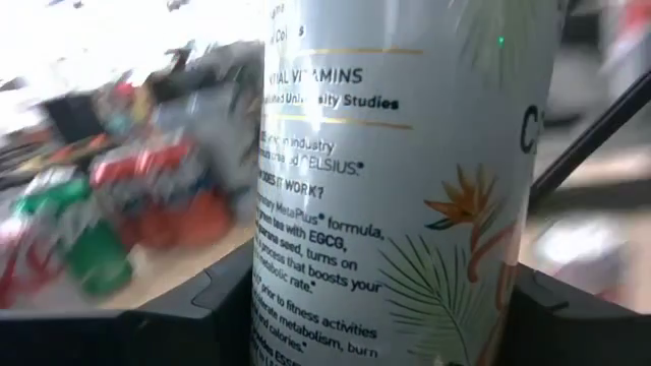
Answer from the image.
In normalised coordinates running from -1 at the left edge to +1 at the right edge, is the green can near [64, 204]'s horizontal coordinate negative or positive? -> negative
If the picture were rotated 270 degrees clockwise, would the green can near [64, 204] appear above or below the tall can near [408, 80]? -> below
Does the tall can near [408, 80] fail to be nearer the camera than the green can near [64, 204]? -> no
